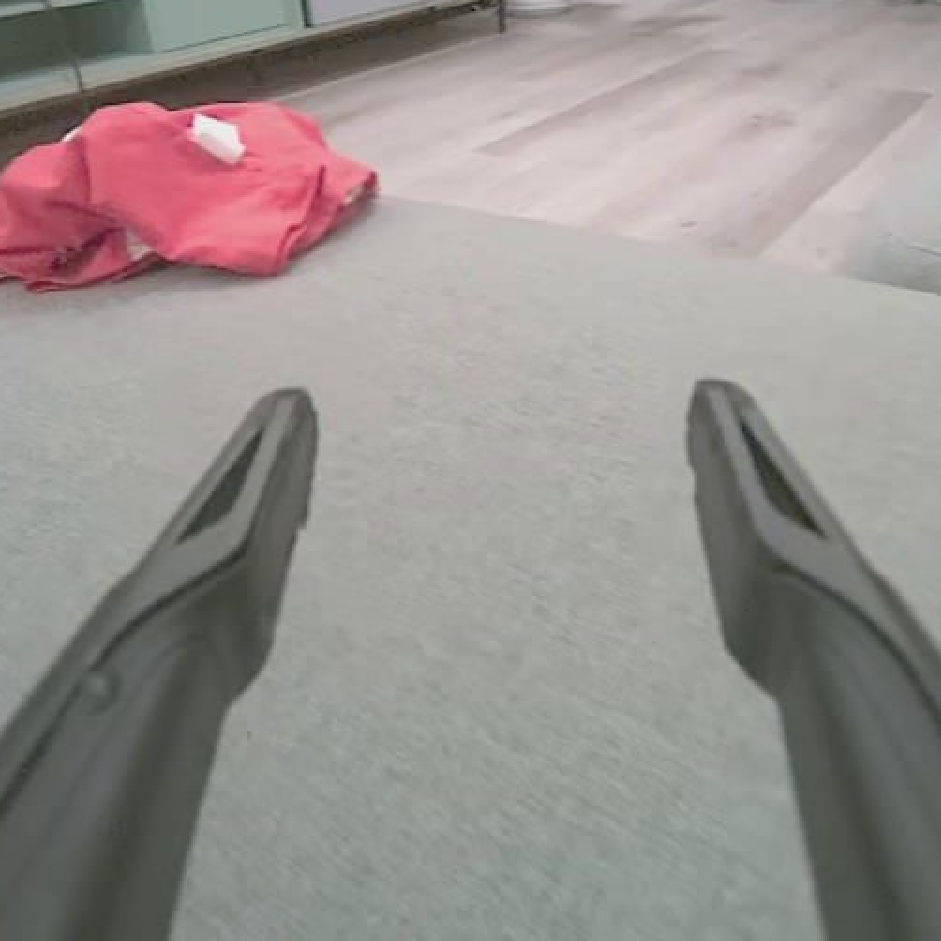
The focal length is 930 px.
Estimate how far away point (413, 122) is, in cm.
218.3
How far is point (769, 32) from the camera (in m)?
2.94
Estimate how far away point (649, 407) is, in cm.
34.1
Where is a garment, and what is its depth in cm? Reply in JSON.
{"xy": [124, 197], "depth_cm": 46.4}
